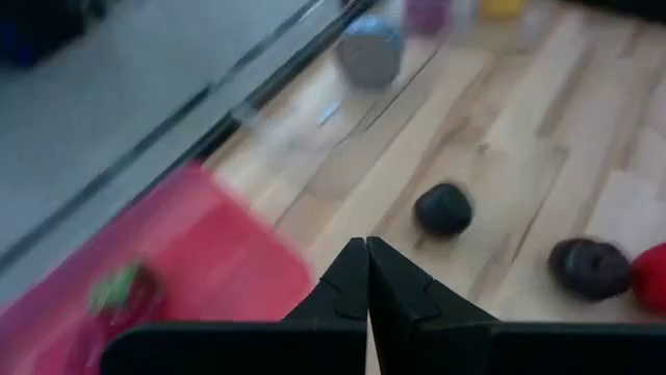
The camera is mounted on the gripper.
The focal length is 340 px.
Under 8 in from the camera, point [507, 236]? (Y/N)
N
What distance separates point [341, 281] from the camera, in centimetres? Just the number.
7
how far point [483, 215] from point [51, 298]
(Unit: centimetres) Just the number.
42
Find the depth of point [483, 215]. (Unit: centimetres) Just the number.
35
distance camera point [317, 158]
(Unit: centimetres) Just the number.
41
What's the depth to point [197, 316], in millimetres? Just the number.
329
